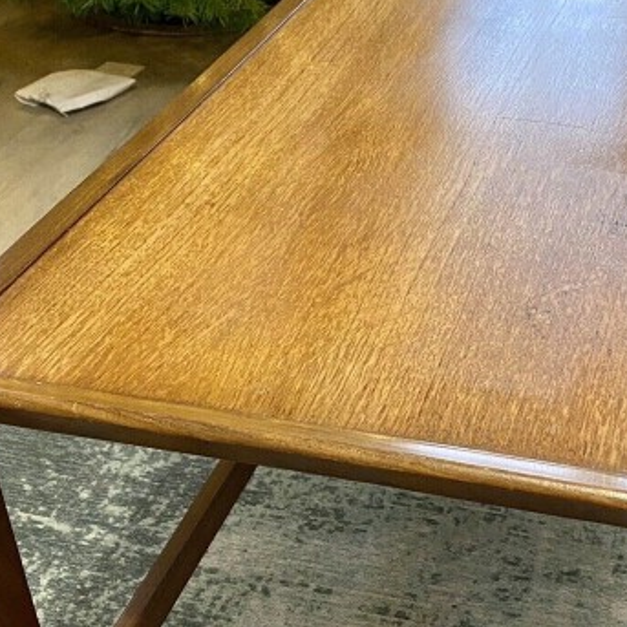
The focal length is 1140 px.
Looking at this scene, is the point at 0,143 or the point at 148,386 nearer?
the point at 148,386

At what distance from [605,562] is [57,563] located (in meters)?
0.62

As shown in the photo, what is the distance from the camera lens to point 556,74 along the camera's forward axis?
107 cm

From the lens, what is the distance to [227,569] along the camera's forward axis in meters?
1.28

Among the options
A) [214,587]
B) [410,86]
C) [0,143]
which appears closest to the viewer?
[410,86]

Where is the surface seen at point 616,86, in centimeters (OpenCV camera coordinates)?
(28, -21, 104)

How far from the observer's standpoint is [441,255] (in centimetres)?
82

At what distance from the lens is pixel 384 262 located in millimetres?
819

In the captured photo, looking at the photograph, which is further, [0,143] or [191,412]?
[0,143]

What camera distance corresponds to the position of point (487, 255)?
82 centimetres

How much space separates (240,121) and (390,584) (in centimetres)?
53

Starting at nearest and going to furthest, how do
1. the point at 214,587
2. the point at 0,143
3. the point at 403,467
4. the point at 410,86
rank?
1. the point at 403,467
2. the point at 410,86
3. the point at 214,587
4. the point at 0,143

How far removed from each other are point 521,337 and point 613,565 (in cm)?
60

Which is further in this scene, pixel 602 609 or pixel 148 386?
pixel 602 609

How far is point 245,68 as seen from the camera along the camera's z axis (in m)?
1.13

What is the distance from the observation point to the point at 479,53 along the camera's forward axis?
112 cm

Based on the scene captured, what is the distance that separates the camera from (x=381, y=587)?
48.7 inches

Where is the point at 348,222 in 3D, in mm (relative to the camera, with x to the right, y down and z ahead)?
(27, -69, 871)

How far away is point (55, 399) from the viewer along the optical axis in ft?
2.32

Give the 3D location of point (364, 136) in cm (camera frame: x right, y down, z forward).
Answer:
(4, -15, 99)

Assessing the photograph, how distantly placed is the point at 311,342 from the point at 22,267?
0.24 metres

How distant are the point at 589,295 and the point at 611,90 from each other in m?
0.35

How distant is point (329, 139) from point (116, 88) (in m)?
1.53
